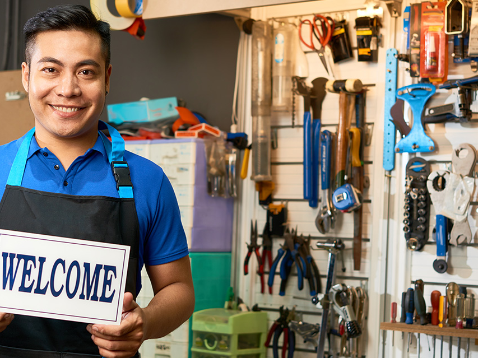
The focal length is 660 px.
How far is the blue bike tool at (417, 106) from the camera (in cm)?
366.4
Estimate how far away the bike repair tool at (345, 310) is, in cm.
370.9
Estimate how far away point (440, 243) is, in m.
3.582
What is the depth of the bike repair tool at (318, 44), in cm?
404.3
